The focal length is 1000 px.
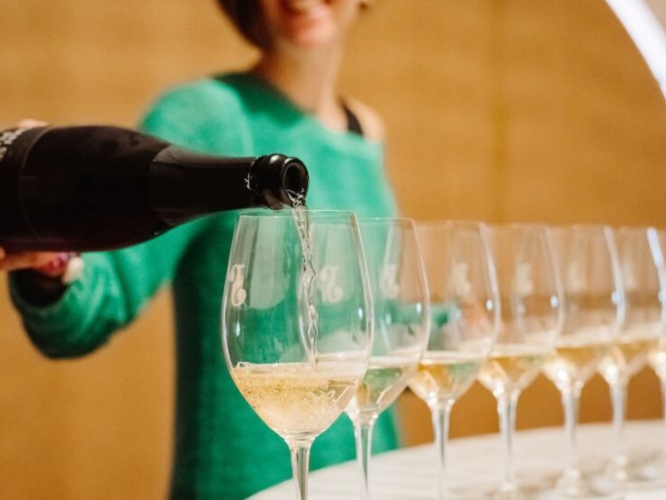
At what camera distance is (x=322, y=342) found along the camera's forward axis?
27.2 inches

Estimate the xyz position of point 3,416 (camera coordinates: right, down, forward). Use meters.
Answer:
(-0.69, 0.35, 2.06)

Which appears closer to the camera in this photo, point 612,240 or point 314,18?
point 612,240

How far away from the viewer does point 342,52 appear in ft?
9.07

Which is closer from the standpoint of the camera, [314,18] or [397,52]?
[314,18]

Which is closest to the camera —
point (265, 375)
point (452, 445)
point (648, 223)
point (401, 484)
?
point (265, 375)

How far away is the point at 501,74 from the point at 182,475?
6.43 feet

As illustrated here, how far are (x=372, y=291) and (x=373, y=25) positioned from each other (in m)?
2.18

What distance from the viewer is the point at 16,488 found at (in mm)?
2109

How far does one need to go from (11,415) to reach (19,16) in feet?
2.71

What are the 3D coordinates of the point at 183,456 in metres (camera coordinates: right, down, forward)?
(-0.29, 0.39, 1.89)

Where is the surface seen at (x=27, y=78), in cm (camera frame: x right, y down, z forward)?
(-63, -35, 205)

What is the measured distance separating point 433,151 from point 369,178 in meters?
1.12

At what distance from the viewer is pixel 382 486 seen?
105 cm

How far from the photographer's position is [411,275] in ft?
2.74

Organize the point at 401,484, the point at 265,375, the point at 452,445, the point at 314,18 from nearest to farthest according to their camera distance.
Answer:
the point at 265,375
the point at 401,484
the point at 452,445
the point at 314,18

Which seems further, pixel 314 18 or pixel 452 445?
pixel 314 18

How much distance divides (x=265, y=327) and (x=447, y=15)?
102 inches

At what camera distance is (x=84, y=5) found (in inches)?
84.2

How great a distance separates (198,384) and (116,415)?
487 mm

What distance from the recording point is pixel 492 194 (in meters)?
3.31

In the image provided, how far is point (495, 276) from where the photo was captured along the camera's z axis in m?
0.95

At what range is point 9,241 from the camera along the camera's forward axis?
1.02 m
